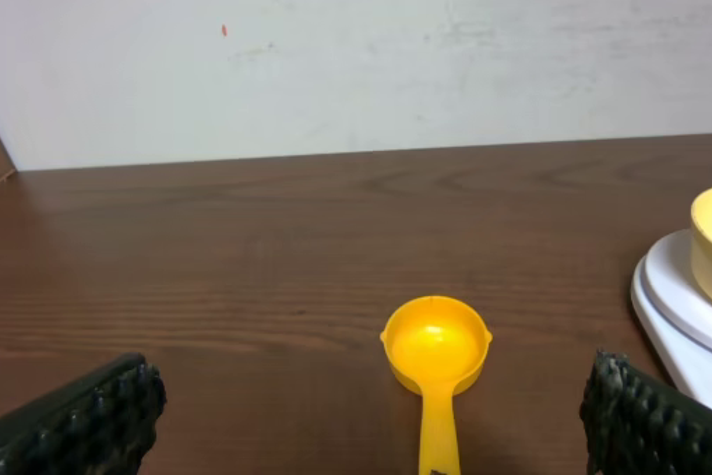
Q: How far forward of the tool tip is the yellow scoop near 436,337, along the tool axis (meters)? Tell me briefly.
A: 0.174 meters more.
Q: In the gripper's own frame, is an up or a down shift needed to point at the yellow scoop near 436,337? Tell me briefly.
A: It's down.
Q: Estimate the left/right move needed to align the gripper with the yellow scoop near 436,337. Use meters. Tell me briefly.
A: 0.042 meters right or so.
